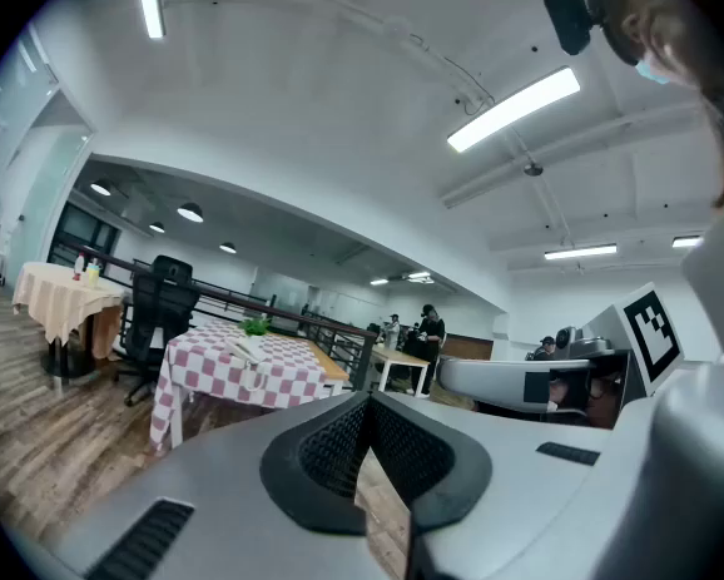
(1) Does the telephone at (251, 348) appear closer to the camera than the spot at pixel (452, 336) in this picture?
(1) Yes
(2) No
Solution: 1
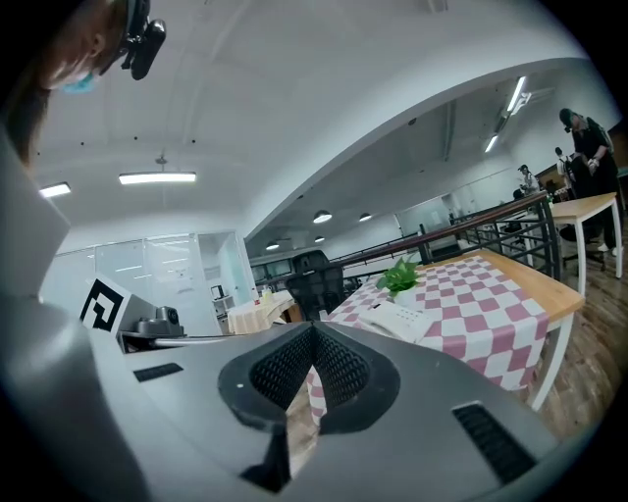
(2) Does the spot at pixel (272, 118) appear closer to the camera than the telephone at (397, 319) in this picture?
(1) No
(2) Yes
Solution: 1
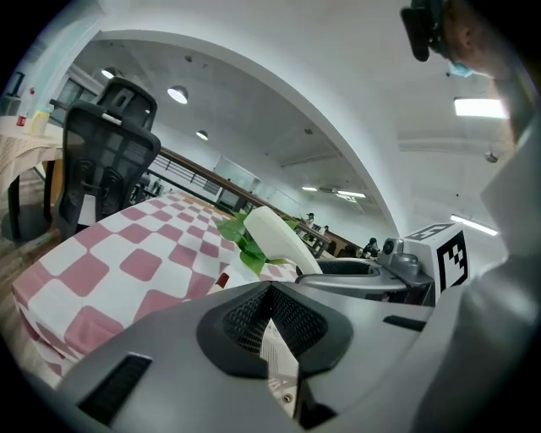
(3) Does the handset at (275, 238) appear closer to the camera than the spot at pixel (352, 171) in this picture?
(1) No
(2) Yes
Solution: 2
